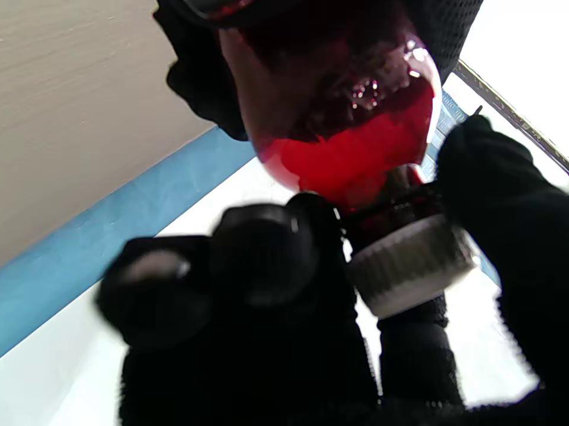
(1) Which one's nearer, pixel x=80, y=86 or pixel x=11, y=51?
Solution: pixel x=11, y=51
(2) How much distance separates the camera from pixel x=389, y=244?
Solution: 8 cm
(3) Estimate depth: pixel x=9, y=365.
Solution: 42 cm
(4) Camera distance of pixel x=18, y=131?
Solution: 29 cm
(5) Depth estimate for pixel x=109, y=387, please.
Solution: 45 cm
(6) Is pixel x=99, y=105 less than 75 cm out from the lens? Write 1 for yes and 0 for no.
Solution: 1
